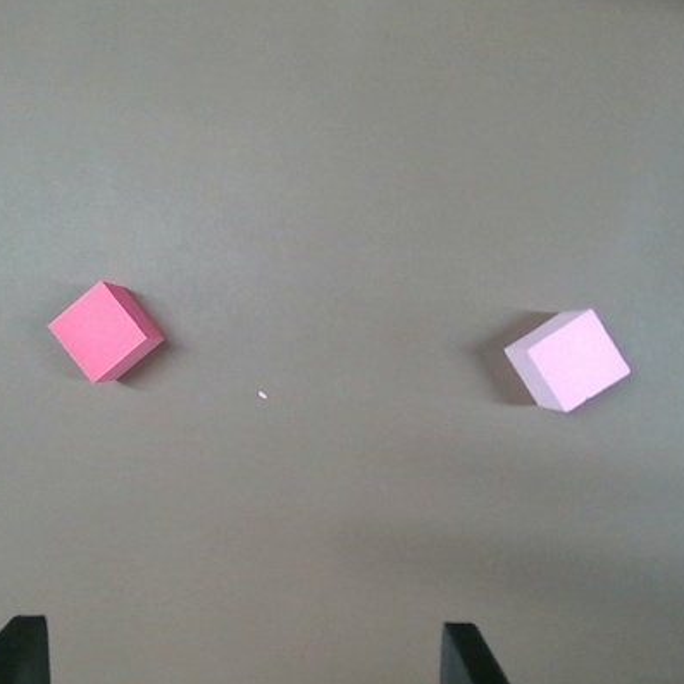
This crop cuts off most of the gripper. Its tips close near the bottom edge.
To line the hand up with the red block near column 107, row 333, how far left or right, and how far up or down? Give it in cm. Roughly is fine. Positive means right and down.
[-14, -9]

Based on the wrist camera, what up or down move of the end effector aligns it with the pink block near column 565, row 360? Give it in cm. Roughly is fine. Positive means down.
-6

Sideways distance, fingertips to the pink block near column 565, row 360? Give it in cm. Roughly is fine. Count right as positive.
+23

